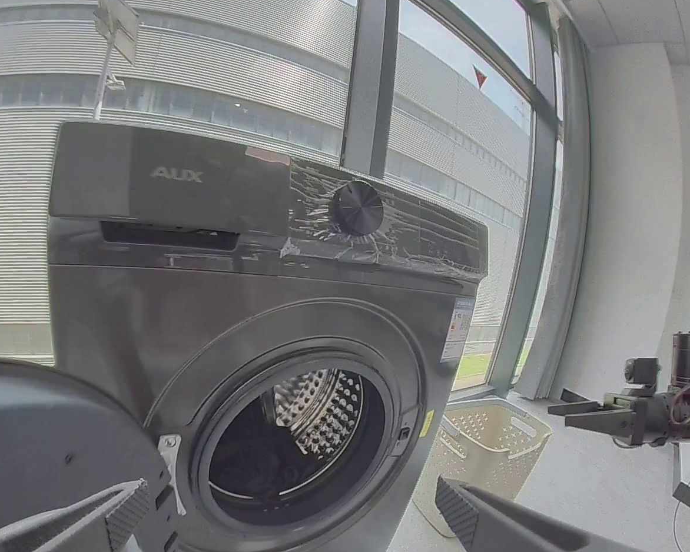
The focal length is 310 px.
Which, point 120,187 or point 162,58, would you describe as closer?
point 120,187

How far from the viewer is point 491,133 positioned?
158.7 cm

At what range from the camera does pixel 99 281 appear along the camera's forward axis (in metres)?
0.205

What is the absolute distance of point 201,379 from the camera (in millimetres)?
273

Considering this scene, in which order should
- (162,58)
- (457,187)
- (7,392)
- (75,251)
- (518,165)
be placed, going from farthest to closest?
(518,165), (457,187), (162,58), (75,251), (7,392)

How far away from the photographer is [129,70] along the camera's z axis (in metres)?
0.669

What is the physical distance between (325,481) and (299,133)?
3.310ft

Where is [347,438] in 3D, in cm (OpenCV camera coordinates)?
(1.2, 29.3, 51.0)

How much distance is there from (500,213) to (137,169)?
6.152 feet

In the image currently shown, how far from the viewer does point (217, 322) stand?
0.272 m

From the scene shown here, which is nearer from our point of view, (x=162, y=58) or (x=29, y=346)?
(x=29, y=346)

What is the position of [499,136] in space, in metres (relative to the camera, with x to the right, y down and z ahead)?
(0.882, -0.799, 1.641)

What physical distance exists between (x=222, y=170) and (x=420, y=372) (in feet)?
1.299

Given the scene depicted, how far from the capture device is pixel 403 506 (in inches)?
21.48

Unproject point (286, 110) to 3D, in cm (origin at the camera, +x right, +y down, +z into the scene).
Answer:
(-17.4, -55.6, 96.4)

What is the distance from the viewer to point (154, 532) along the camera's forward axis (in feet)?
0.613

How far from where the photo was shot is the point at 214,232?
0.835ft

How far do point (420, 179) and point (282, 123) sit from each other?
1.952 ft

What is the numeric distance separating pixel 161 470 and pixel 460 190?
1552mm

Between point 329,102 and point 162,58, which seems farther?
point 329,102

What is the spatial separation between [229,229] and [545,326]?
89.30 inches

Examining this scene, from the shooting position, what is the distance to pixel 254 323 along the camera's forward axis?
0.295 meters

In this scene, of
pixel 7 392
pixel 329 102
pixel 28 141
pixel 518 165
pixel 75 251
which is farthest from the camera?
pixel 518 165
